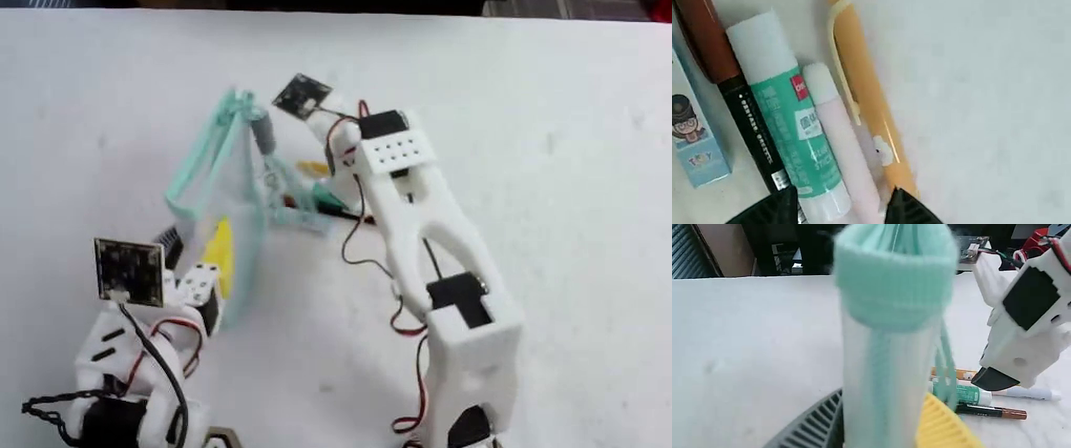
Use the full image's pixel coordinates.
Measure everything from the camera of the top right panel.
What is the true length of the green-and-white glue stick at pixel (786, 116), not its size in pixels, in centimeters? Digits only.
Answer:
8.7
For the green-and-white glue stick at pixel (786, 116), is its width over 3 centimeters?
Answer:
No.
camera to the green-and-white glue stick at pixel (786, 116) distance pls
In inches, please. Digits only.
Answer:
5.7
